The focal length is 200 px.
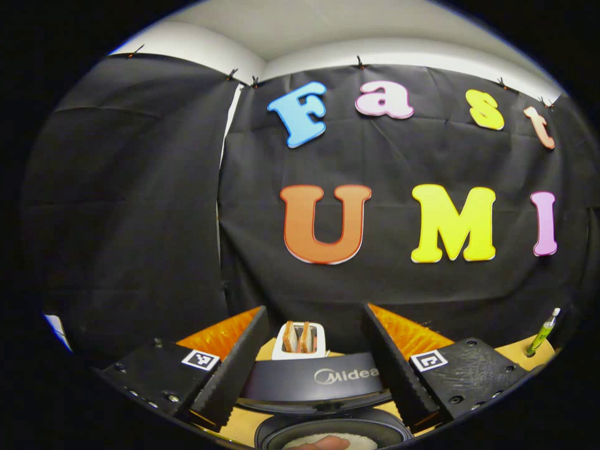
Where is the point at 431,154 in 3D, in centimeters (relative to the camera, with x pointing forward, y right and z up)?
(57.3, 47.6, 30.1)

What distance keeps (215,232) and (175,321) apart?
1.445 ft

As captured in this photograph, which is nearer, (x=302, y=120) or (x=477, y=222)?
(x=477, y=222)

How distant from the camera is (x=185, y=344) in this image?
83 millimetres

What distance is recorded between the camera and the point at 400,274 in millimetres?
602

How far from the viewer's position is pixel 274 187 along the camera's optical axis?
0.744 m

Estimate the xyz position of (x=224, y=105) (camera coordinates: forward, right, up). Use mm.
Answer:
(705, -365, 610)

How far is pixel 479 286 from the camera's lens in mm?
480

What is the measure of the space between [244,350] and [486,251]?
81.5cm

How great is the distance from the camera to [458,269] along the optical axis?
0.528 m

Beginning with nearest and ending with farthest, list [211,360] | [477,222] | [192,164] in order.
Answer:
[211,360] < [477,222] < [192,164]

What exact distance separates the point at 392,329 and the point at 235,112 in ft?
3.373

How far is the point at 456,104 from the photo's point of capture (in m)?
0.487

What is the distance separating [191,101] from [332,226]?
836 millimetres

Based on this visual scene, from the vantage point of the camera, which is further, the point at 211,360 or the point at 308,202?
the point at 308,202

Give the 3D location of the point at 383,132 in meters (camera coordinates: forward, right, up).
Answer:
(0.632, 0.305, 0.402)

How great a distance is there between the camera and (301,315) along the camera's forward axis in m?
0.675

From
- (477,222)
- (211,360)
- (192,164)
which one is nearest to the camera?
(211,360)

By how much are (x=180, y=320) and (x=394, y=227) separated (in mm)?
889

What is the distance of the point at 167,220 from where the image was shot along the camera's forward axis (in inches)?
23.14

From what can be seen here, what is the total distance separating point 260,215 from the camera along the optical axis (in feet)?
2.408

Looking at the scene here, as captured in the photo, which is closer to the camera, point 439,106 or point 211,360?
point 211,360

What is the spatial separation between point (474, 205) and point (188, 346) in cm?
83.3
